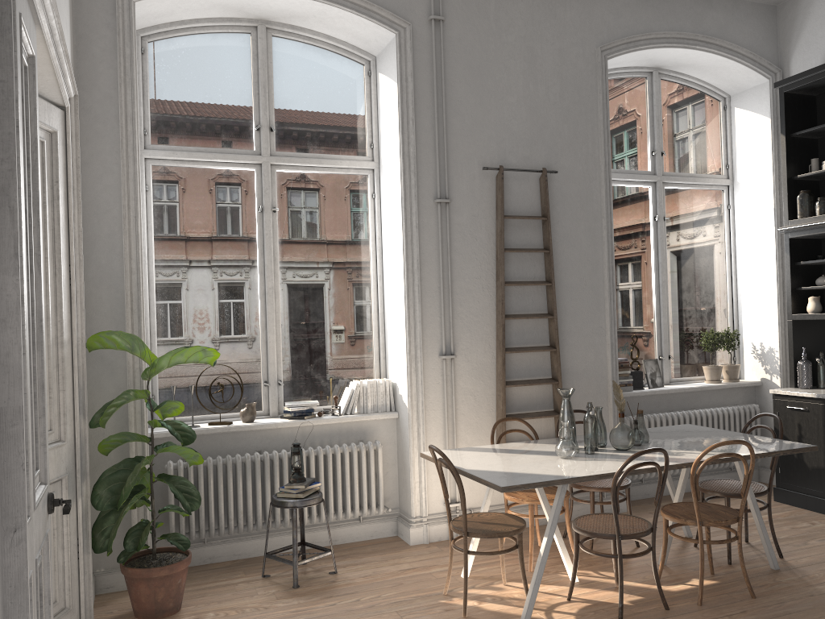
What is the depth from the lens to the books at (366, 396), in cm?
546.0
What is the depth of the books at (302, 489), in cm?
470.8
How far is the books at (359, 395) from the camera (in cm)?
547.1
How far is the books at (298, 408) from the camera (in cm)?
525.6
